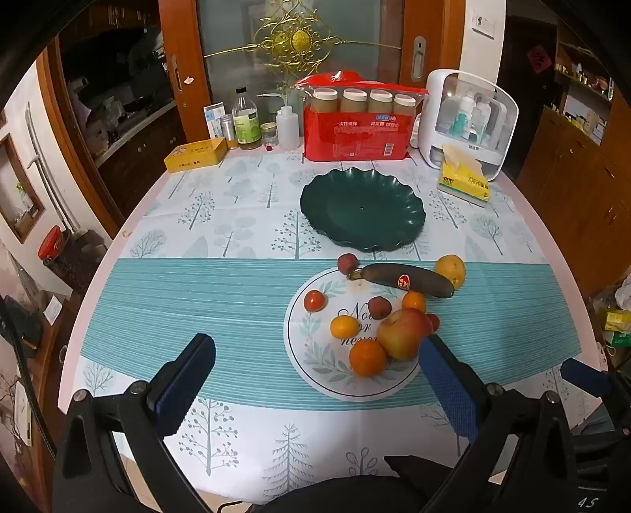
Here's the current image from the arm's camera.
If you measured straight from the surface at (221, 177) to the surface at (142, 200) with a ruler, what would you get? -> I'd say 24.2 cm.
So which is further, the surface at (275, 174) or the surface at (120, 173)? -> The surface at (120, 173), I'd say.
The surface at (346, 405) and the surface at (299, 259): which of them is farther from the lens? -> the surface at (299, 259)
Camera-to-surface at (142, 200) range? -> Maybe 53.5 cm.
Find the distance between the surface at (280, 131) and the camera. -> 59.8 cm or so.
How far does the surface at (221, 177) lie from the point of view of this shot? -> I'd estimate 56.5 cm.
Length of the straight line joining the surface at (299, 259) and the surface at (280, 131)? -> Close to 42.4 cm.
